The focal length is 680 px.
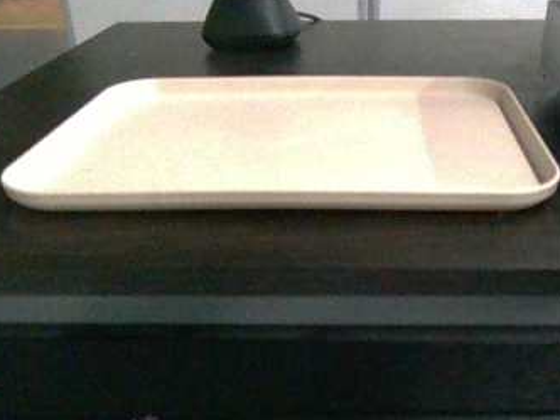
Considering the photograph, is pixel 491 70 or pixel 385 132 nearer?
pixel 385 132

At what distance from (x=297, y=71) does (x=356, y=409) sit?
1.190ft

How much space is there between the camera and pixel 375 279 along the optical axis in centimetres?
30.4

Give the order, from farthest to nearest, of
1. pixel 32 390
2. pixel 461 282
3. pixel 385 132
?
1. pixel 385 132
2. pixel 32 390
3. pixel 461 282

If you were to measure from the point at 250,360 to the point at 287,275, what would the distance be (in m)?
0.048

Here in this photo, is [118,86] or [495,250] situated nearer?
[495,250]

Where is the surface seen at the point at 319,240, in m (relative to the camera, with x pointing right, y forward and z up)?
(0.019, 0.331, -0.015)

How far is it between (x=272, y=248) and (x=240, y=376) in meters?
0.064

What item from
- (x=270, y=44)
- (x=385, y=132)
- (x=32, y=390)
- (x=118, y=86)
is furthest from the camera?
(x=270, y=44)

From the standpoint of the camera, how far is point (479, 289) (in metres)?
0.297

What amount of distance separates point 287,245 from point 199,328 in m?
0.057

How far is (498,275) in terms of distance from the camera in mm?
294

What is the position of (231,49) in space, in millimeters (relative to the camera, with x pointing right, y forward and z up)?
(-45, 697, 156)

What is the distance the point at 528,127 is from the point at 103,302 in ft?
0.890

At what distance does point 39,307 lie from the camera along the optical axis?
338 mm

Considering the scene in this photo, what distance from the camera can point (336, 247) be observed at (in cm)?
32.3

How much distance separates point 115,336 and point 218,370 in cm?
5.2

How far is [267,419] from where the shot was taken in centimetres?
33.5

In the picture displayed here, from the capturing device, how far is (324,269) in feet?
1.008

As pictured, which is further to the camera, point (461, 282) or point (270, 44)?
point (270, 44)

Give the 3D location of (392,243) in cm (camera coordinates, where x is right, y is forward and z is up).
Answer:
(5.4, 32.3, -1.6)

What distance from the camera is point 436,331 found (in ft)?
1.028

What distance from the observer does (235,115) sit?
0.512m
